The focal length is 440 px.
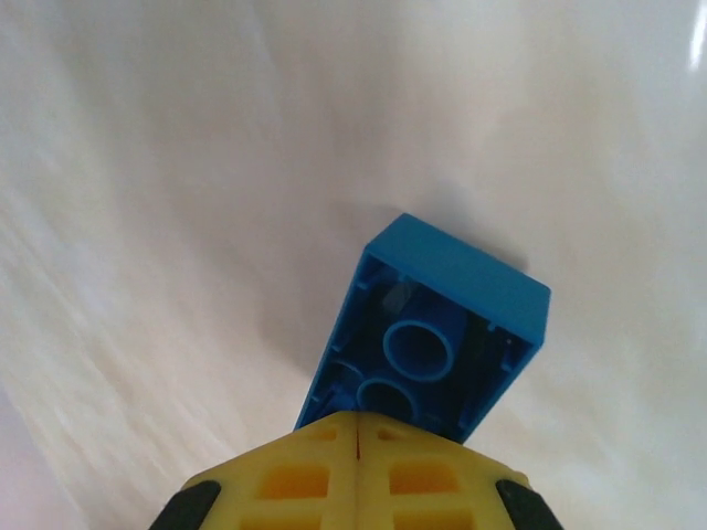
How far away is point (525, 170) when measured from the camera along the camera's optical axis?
0.078 m

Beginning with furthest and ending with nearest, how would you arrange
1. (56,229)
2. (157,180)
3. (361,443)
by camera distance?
(56,229) → (157,180) → (361,443)

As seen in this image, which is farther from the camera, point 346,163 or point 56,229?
point 56,229

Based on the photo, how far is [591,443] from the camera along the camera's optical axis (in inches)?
3.77

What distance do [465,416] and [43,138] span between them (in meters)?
0.147

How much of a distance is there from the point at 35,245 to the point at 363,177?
0.143 meters

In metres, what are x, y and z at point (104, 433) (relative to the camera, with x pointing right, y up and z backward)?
(-0.121, -0.080, -0.209)

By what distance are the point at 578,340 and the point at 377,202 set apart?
5.0 cm

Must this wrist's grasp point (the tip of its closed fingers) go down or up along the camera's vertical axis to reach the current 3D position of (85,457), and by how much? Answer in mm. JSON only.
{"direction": "down", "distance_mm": 67}

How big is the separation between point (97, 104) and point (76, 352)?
0.117m

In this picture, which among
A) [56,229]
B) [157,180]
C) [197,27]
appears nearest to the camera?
[197,27]

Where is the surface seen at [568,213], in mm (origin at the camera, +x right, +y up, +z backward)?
(39, 10, -78)

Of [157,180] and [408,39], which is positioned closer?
[408,39]

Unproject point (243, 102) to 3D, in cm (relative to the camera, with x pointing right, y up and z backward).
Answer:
(-2.5, 3.8, -9.8)

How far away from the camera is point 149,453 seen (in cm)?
19.7

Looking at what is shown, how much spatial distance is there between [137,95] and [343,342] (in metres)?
0.083

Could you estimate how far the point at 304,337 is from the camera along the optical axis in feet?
0.397

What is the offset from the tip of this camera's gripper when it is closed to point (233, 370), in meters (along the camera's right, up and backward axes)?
(-0.040, 0.002, -0.049)

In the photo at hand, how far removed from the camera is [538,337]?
69 mm

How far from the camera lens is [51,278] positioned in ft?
0.557

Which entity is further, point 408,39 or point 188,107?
point 188,107

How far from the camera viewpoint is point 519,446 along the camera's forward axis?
4.12 inches

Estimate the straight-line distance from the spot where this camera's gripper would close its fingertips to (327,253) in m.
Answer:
0.042

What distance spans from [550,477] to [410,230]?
0.071 metres

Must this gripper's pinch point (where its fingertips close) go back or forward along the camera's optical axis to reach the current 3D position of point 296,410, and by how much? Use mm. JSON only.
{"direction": "forward", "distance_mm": 43}

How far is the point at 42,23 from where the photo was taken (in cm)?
11.5

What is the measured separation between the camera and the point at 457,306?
0.082 metres
